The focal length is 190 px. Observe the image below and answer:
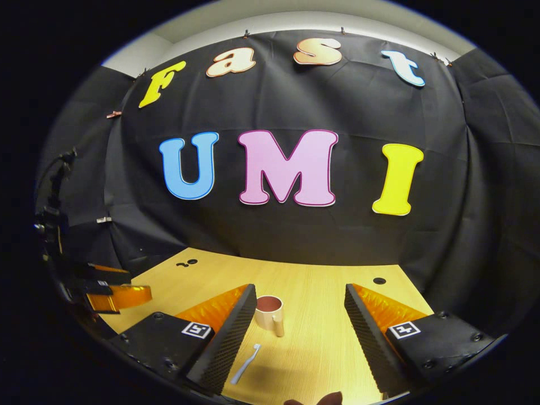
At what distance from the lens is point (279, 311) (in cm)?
35.9

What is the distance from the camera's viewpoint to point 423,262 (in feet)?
1.806

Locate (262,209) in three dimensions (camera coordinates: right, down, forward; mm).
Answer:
(-30, 30, 693)

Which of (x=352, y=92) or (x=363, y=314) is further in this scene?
(x=352, y=92)

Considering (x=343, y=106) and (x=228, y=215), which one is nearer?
(x=343, y=106)

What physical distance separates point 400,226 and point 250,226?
2.008 feet

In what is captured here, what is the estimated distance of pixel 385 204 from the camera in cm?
57.3

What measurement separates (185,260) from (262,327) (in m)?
0.586

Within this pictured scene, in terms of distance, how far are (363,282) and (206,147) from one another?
0.856 m

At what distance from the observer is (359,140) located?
1.814 ft

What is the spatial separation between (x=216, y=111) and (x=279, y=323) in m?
0.846

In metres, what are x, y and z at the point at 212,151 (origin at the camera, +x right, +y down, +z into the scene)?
(-0.236, -0.230, 0.679)

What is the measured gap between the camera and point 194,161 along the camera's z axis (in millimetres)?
696

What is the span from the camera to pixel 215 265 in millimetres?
767

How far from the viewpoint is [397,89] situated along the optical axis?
449mm

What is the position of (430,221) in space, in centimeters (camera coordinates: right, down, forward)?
(65.7, 8.9, 52.3)

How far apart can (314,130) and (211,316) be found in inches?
25.57

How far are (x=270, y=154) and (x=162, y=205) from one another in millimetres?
620

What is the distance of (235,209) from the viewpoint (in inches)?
28.44

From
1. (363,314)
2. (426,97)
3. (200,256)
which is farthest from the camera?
(200,256)

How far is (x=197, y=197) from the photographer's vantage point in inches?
29.16

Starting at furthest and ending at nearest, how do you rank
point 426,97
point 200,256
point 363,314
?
point 200,256 → point 426,97 → point 363,314

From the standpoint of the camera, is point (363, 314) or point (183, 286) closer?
point (363, 314)
